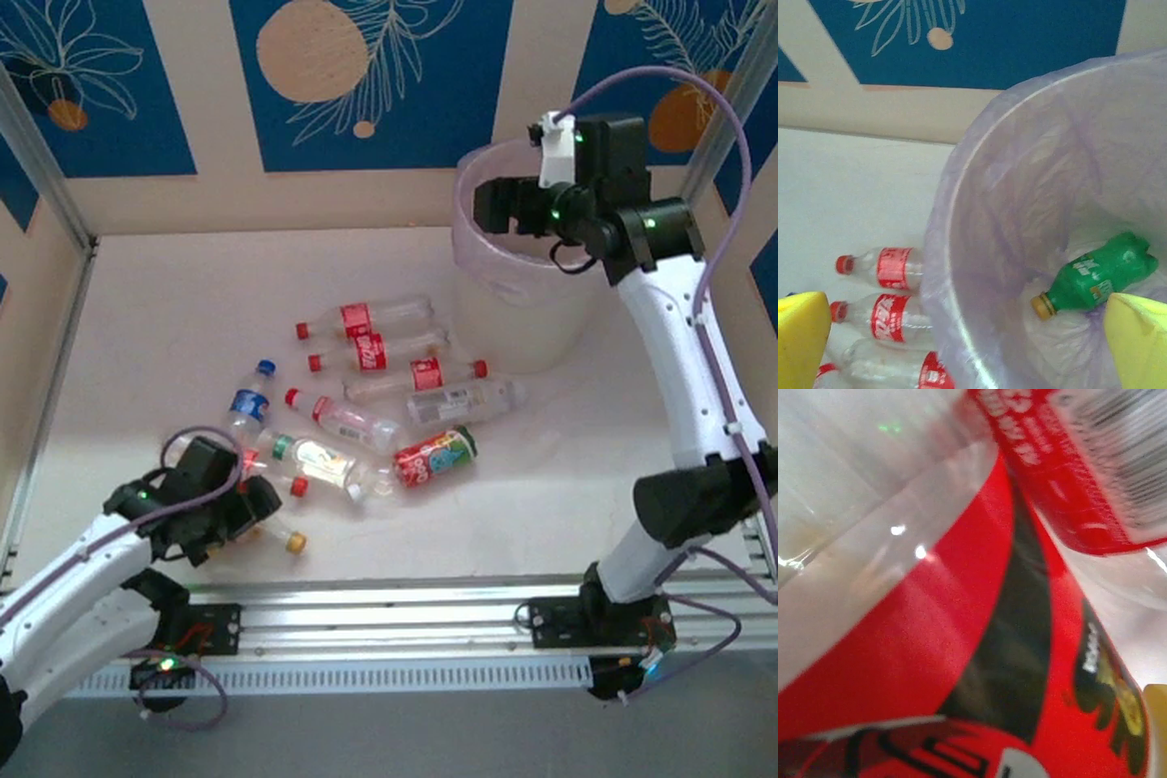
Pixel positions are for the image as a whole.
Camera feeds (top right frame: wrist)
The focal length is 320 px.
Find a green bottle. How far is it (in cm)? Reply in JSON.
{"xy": [1094, 279], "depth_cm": 37.3}
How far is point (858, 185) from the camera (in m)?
0.624
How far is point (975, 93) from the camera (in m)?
0.505
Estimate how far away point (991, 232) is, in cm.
27.8
